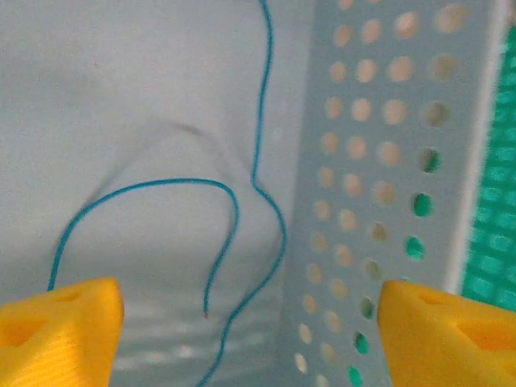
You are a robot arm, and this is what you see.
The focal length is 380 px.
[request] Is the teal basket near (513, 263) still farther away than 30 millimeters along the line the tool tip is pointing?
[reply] Yes
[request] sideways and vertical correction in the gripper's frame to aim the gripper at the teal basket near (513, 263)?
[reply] Right 112 millimeters, down 37 millimeters
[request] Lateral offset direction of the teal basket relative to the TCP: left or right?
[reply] Right
